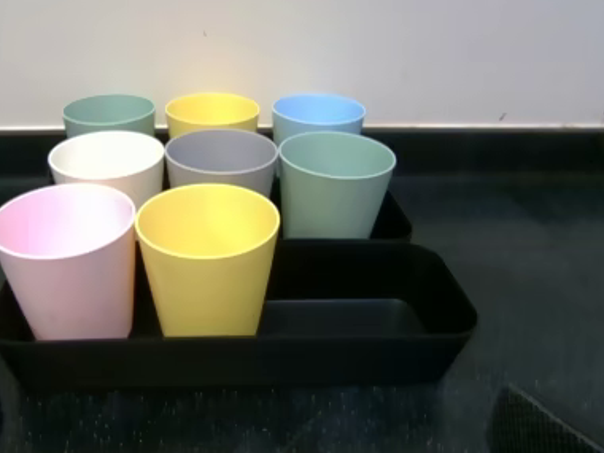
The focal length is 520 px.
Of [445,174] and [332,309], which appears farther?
[445,174]

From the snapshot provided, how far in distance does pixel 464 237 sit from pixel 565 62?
19.9cm

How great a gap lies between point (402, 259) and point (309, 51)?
221 millimetres

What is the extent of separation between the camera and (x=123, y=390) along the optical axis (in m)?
0.270

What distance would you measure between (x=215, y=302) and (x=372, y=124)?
305 millimetres

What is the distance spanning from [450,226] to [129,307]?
0.291m

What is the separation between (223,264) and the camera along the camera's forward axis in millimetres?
243

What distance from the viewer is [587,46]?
509mm

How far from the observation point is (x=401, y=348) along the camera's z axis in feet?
0.910

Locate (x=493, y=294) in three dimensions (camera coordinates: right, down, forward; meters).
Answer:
(0.131, 0.048, 0.383)

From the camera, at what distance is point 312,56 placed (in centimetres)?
46.7

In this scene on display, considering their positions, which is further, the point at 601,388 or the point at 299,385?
the point at 601,388

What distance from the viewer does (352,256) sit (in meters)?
0.337

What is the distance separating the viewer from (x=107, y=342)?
0.797ft

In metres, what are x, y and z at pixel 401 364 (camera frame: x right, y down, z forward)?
(0.052, 0.074, 0.285)

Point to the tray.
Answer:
[358, 334]

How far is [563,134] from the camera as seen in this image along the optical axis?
53.7 cm

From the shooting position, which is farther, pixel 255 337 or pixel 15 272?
pixel 255 337
